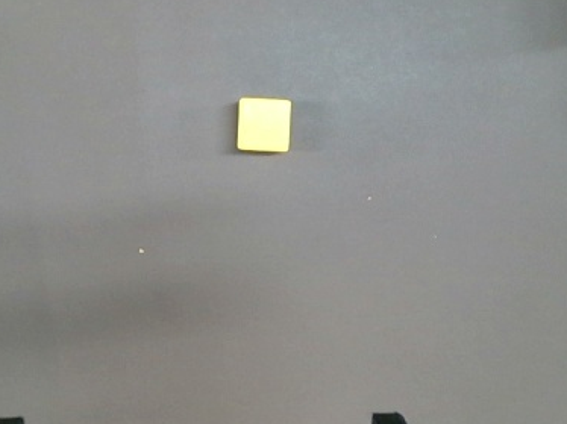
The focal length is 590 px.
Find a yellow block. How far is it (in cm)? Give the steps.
Position in the image: (263, 115)
Endpoints: (239, 124), (290, 126)
Size in the image = √((290 − 239)² + (126 − 124)²) = 51 px
Real size ≈ 4.9 cm
Depth = focal length × real size ÷ size in the image = 590 × 4.9 ÷ 51 = 56.7 cm
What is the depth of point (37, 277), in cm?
63.1
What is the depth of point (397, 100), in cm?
60.1
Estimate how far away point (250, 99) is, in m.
0.559
